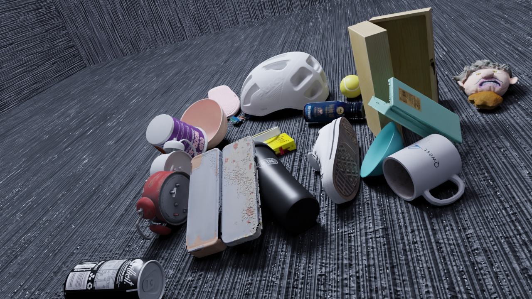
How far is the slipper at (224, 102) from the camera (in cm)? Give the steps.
Edge pixels: (212, 88), (236, 113)
Real span parallel to the image plane: about 12.0 cm
Span in the image = sqrt((236 - 212)^2 + (113 - 88)^2) = 35 px
Focal length: about 380 px
Distance = focal length * real span / span in the image = 380 * 12.0 / 35 = 130.3 cm
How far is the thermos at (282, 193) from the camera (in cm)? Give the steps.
Edge pixels: (253, 142), (317, 216)
Real span parallel to the image plane: about 18.9 cm
Span in the image = sqrt((317 - 253)^2 + (216 - 142)^2) = 98 px
Distance = focal length * real span / span in the image = 380 * 18.9 / 98 = 73.3 cm
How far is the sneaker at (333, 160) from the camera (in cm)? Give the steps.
Edge pixels: (338, 117), (338, 204)
Real span parallel to the image plane: about 17.6 cm
Span in the image = 204 - 117 = 87 px
Distance = focal length * real span / span in the image = 380 * 17.6 / 87 = 76.9 cm
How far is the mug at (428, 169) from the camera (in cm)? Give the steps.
Edge pixels: (382, 169), (461, 169)
Real span parallel to the image plane: about 13.4 cm
Span in the image = 461 - 382 = 79 px
Distance = focal length * real span / span in the image = 380 * 13.4 / 79 = 64.5 cm
